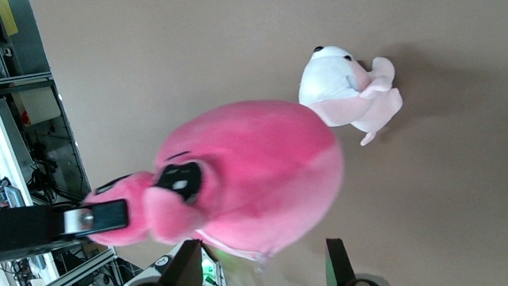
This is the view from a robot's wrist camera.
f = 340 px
<question>how do i move the hand so it points straight at the toy at x=257, y=172, left/right and up/down
(in centimeters) Digits only. Count right and down as positive.</question>
<answer>-0.3, -3.7</answer>
<question>How far ahead along the tool axis is the toy at x=257, y=172 from the TCP (centimeters)? Digits only.</question>
<answer>1.0</answer>
